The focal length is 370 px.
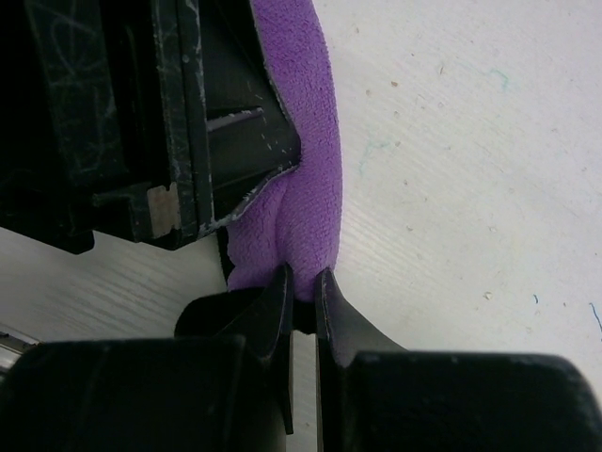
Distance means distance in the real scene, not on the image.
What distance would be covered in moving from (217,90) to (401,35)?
5.54 inches

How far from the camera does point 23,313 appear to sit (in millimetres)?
153

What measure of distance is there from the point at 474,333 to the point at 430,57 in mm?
150

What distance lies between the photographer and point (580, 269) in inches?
8.39

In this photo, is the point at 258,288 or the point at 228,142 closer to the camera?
the point at 228,142

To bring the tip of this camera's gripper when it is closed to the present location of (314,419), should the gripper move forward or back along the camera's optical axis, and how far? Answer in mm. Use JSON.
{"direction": "forward", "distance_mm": 27}

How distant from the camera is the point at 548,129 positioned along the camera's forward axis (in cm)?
21.3

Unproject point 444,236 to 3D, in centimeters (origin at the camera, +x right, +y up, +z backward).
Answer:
(7.2, -0.3, -19.5)

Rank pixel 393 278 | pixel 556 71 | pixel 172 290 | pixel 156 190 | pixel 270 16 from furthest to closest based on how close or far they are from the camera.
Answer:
1. pixel 556 71
2. pixel 393 278
3. pixel 172 290
4. pixel 270 16
5. pixel 156 190

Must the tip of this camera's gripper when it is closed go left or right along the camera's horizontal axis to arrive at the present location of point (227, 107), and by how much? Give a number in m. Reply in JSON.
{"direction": "left", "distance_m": 0.021}

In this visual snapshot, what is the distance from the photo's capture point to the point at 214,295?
0.539 ft

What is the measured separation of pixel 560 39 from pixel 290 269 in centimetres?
21.9

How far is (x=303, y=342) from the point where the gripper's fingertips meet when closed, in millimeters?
44

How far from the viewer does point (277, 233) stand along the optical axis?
0.458 ft

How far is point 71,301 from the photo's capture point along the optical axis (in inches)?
6.17

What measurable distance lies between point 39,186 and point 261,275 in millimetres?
89

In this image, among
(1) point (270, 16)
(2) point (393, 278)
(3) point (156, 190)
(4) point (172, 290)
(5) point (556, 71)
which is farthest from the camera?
(5) point (556, 71)

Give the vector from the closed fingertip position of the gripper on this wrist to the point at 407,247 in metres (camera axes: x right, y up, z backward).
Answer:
(0.052, 0.010, -0.041)

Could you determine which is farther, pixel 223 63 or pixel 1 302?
pixel 1 302

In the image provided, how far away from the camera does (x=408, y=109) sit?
19.4 cm

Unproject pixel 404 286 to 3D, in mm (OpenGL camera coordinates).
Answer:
(49, -28, -189)

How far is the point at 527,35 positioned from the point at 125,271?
252 mm

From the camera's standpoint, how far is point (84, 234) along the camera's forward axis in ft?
0.228

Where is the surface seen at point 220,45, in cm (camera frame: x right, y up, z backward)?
(-2.3, 4.8, -9.5)

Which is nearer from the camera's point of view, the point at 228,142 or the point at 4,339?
the point at 228,142

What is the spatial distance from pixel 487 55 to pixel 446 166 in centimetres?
7.1

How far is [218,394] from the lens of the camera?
0.107 ft
